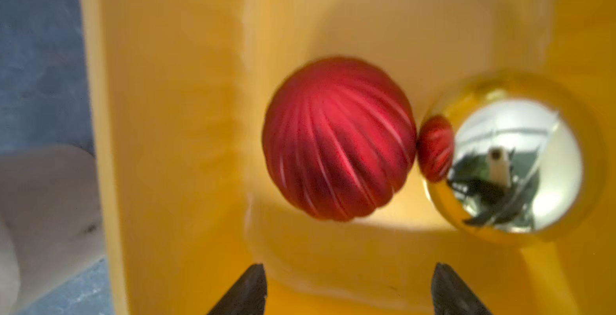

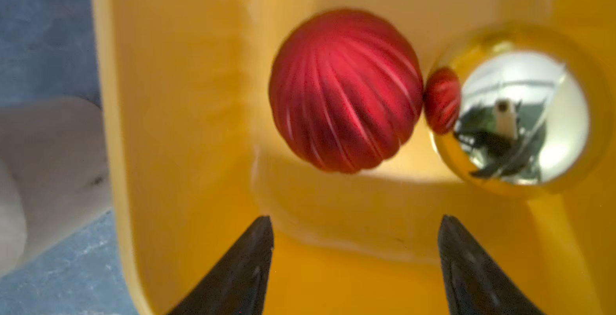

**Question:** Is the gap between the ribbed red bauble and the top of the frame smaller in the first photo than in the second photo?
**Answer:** no

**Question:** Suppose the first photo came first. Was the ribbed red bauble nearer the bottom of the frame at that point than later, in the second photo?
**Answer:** yes

